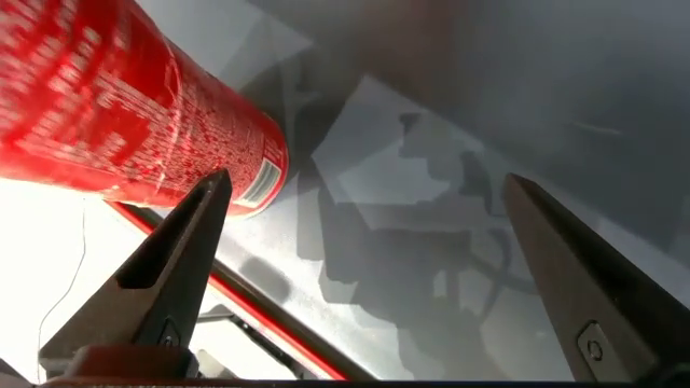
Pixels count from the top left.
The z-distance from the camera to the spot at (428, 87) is 23.2 centimetres.
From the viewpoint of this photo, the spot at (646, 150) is 22.2 centimetres away.
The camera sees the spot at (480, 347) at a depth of 20.8 centimetres.
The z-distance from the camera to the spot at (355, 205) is 22.2 centimetres.
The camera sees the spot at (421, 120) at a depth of 22.9 centimetres.
